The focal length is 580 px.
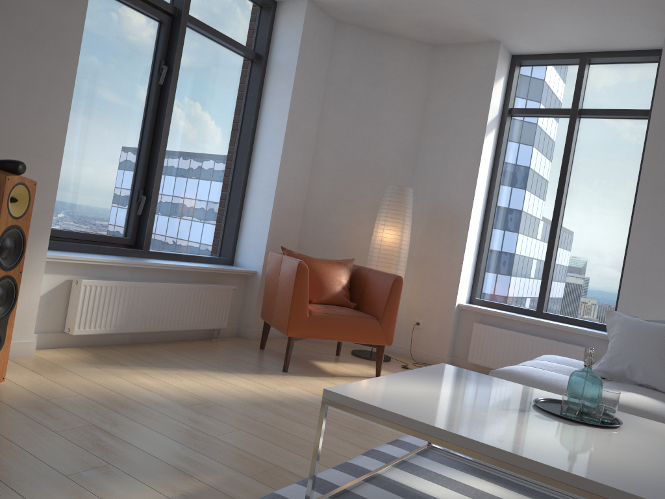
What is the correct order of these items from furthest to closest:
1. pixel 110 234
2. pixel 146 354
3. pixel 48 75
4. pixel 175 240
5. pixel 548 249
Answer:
pixel 548 249 → pixel 175 240 → pixel 110 234 → pixel 146 354 → pixel 48 75

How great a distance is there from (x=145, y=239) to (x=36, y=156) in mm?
1225

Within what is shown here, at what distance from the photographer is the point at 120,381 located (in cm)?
319

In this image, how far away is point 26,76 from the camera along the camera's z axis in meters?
3.13

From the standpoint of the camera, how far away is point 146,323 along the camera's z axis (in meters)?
4.11

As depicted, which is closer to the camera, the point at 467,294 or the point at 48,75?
the point at 48,75

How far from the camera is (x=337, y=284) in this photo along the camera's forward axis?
4471 millimetres

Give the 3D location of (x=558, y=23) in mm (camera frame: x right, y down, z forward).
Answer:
(1815, -1820, 4632)

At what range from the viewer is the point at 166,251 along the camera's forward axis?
464 cm

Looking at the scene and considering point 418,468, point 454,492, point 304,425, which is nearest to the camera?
point 454,492

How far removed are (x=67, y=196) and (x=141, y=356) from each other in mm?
1201

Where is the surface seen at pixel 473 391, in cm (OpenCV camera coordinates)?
(58, 59, 238)

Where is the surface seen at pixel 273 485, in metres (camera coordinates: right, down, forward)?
(-0.22, 0.90, 2.20)

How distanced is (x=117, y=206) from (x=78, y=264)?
26.8 inches

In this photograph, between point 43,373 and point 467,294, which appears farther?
point 467,294

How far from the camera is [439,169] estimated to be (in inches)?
213

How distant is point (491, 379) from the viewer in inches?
106

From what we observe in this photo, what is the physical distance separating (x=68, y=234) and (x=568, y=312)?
414 centimetres

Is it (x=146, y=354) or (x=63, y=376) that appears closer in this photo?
(x=63, y=376)

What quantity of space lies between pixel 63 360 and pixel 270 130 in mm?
2605

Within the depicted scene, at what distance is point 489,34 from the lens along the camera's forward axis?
16.7ft

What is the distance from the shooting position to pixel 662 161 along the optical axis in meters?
4.42

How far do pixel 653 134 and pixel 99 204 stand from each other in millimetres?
4214
